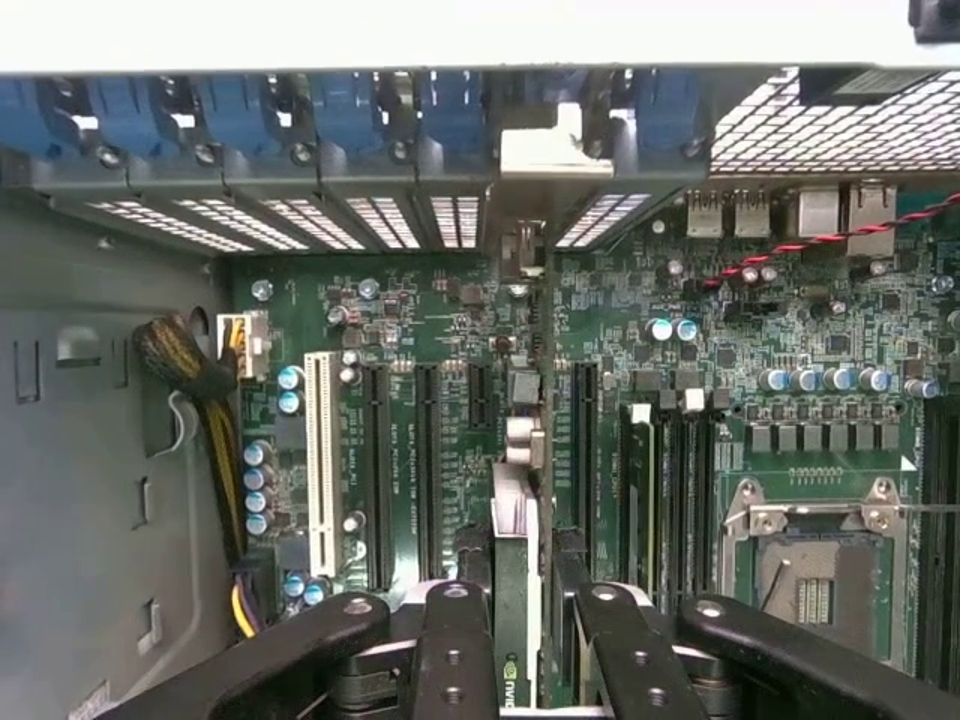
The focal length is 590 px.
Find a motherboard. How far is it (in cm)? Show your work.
Pixel: (728, 438)
Edges: (245, 483), (934, 421)
Size in the image = sqrt((934 - 245)^2 + (483 - 421)^2) = 692 px
Physical size ≈ 27.1 cm
Depth = focal length * physical size / size in the image = 590 * 27.1 / 692 = 23.1 cm
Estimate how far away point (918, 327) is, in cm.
23.2
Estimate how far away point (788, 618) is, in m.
0.235
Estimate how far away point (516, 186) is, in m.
0.126
